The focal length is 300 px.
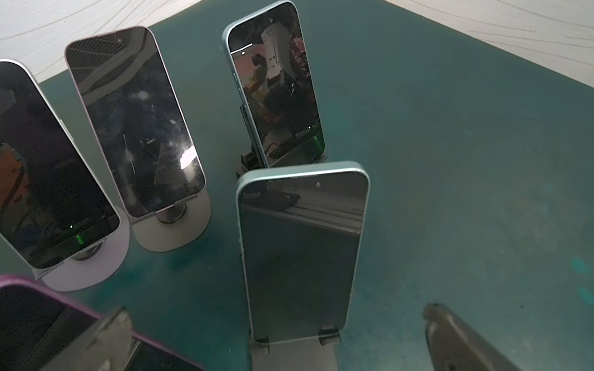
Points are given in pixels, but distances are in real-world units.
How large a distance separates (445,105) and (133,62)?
15.83 inches

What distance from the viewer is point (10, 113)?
181mm

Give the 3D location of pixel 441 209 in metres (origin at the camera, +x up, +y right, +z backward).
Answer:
(-0.023, 0.160, -0.353)

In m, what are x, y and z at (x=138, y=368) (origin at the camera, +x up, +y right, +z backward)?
(-0.085, -0.080, -0.155)

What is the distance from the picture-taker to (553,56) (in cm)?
52.1

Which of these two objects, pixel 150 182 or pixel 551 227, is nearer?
pixel 150 182

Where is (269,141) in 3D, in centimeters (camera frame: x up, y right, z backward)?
(3.8, -2.6, -26.2)

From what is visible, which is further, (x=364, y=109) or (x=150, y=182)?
(x=364, y=109)

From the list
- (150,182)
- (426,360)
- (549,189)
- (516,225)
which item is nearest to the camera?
(150,182)

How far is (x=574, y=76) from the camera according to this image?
0.524 metres

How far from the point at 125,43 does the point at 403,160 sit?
325mm

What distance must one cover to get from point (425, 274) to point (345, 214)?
0.612ft

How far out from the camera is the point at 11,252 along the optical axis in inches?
11.36

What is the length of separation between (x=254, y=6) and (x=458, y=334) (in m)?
0.583

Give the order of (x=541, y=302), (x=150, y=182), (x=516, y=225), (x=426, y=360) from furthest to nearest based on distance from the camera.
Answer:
(x=516, y=225), (x=541, y=302), (x=426, y=360), (x=150, y=182)

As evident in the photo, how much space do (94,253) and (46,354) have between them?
20.6cm

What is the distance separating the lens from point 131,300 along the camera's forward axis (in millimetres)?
280

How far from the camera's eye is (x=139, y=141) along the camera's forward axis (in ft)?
0.803

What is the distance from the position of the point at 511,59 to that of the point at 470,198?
11.37 inches

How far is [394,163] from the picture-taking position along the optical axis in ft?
1.245

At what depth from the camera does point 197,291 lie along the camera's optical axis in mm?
289

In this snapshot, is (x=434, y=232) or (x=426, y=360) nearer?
(x=426, y=360)

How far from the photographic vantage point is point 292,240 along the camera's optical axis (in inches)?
6.96
